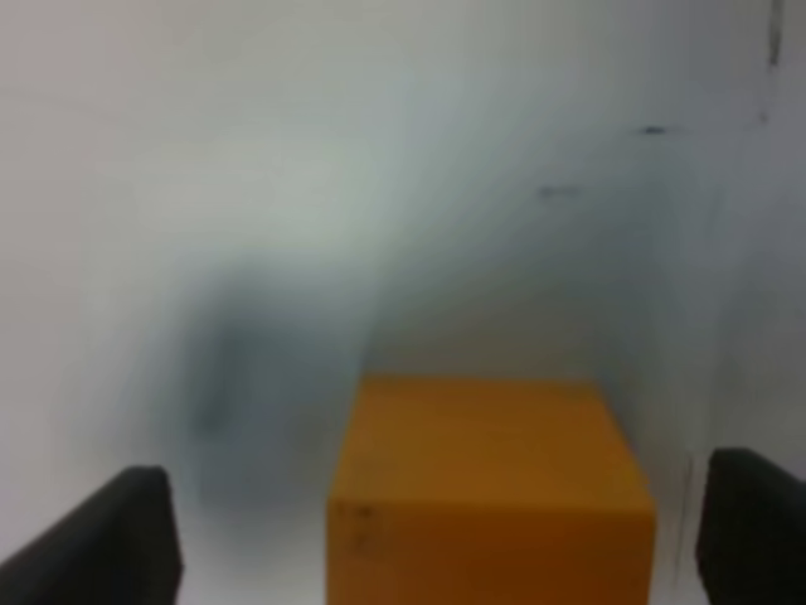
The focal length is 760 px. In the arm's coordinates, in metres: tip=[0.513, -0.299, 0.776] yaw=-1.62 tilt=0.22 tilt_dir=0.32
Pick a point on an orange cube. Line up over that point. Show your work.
Orange cube: pixel (491, 493)
Going straight down, the gripper lands at: (421, 494)
Offset right in the image ≈ 0.009 m
Offset up in the image ≈ 0.009 m
Image right, in the arm's axes = (cos(yaw), sin(yaw)) = (cos(-1.62), sin(-1.62)) = (-0.049, -0.999)
Image up, in the arm's axes = (-sin(yaw), cos(yaw)) = (0.999, -0.049)
Move = offset right · image right + offset up · image up = 0.009 · (-0.049, -0.999) + 0.009 · (0.999, -0.049) = (0.009, -0.009) m
Target = tip + move = (0.513, -0.299) + (0.009, -0.009) = (0.522, -0.308) m
Distance to move = √(0.009² + (-0.009)²) = 0.013 m
Lined up to begin with (within 0.02 m)? 0.013 < 0.02, so yes
